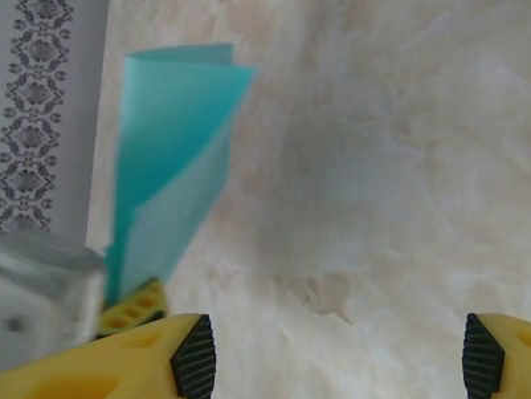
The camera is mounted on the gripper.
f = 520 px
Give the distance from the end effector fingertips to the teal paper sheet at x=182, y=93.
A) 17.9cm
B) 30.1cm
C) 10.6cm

A

